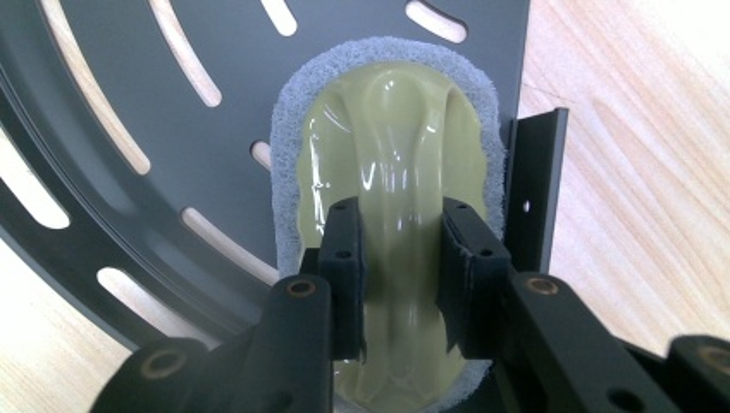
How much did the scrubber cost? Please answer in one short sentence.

The photo doesn't show what the scrubber cost, so I can't tell.

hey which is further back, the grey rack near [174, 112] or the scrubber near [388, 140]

The grey rack.

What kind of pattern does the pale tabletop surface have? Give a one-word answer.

Woodgrain

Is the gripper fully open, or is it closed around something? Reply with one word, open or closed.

Closed

